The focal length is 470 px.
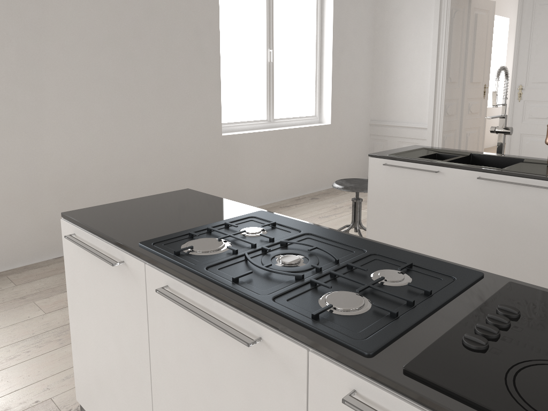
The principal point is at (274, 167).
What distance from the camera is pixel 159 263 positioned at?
1.30 metres

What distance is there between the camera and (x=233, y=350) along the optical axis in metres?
1.09

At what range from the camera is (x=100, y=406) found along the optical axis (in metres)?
1.74

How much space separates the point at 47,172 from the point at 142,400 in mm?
2620

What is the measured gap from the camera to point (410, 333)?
0.94 meters

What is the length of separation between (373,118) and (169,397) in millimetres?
5648

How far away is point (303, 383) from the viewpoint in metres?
0.94

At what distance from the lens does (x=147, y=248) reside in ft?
4.60

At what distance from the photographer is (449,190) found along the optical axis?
2818 mm

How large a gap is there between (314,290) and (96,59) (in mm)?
3265

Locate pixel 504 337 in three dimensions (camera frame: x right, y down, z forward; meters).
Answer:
(0.44, 0.33, 0.91)

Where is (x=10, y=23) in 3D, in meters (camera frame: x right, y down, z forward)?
(-1.85, -1.01, 3.32)

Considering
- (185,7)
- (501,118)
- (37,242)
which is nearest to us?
(501,118)

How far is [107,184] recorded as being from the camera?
13.1 feet

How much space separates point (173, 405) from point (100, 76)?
10.1 feet

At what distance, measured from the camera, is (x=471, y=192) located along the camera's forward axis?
2.72 m

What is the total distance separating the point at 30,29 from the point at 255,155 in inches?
97.6

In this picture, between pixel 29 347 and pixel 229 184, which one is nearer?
pixel 29 347

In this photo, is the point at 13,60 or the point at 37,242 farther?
the point at 37,242

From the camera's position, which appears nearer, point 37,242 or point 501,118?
point 501,118

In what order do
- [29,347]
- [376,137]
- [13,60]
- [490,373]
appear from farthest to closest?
[376,137]
[13,60]
[29,347]
[490,373]

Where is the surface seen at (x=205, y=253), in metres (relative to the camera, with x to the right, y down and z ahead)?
(-0.20, 0.25, 1.36)

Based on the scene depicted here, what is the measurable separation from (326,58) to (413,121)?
1.40m
